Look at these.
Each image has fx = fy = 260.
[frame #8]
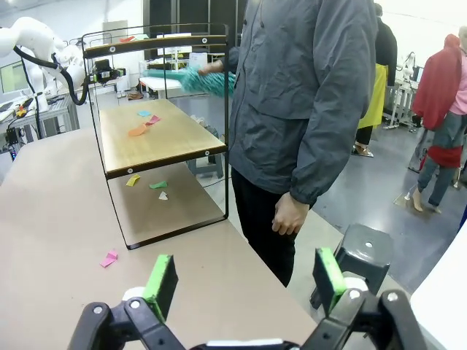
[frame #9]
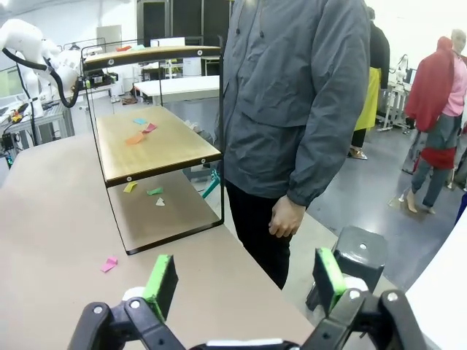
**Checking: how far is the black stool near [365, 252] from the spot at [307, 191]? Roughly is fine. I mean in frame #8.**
Roughly 0.7 m

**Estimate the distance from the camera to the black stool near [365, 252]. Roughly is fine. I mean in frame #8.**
Roughly 1.0 m

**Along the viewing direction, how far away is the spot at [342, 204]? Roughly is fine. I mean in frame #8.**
Roughly 1.9 m

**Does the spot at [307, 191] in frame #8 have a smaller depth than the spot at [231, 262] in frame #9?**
No

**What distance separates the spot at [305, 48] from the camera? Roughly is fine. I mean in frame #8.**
Roughly 0.5 m

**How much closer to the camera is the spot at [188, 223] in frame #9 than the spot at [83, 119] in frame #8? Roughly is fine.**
2.9 m

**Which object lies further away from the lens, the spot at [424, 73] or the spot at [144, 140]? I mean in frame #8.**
The spot at [424, 73]

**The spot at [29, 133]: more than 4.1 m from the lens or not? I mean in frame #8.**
No

